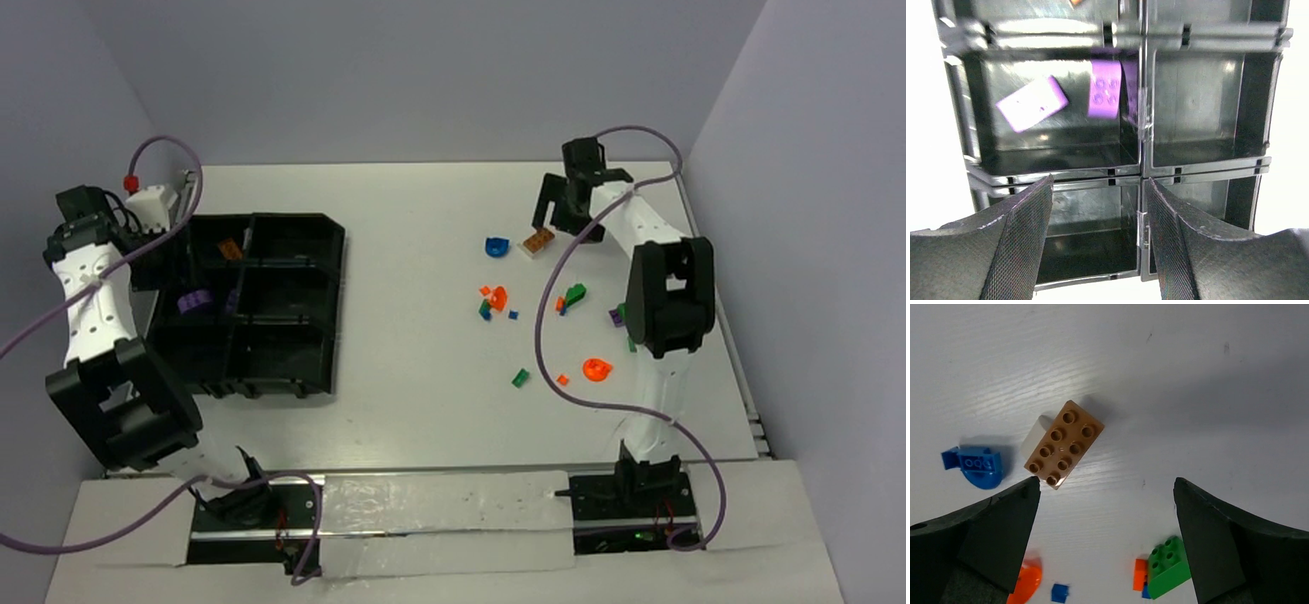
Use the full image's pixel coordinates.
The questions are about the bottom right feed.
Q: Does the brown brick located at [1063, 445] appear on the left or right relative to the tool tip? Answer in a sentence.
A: The brown brick located at [1063, 445] lies to the gripper's left.
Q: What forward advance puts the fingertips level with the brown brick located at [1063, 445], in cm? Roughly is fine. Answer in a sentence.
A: The approach-axis offset between the TCP and the brown brick located at [1063, 445] is 4 centimeters.
